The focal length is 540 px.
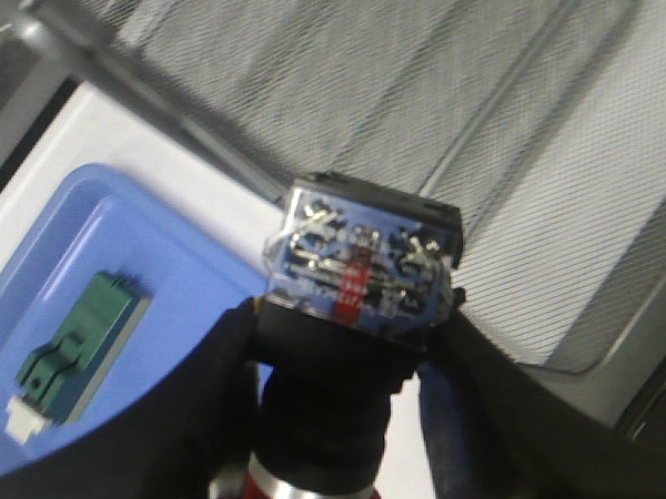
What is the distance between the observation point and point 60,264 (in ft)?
1.63

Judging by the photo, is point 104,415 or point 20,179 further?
point 20,179

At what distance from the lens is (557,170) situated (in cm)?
40.1

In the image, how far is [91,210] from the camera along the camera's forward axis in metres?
0.49

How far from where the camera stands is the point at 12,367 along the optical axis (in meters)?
0.50

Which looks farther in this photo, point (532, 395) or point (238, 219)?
point (238, 219)

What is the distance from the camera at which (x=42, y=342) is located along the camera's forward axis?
0.49 m

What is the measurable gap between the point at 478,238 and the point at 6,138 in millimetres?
435

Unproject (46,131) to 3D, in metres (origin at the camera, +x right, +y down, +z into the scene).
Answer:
(-0.282, -0.117, 0.538)

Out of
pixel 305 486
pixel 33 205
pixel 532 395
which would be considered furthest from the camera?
pixel 33 205

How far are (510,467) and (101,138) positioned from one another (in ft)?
1.74

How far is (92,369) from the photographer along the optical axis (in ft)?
1.48

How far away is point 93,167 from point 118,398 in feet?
0.65

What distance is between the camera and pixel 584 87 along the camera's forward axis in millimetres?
399

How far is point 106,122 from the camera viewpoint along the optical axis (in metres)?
0.52

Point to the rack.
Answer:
(429, 102)

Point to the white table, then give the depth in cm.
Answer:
(130,134), 51.0 cm

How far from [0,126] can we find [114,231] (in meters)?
0.14

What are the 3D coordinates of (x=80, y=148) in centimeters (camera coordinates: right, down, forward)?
(-24.2, -9.8, 52.4)
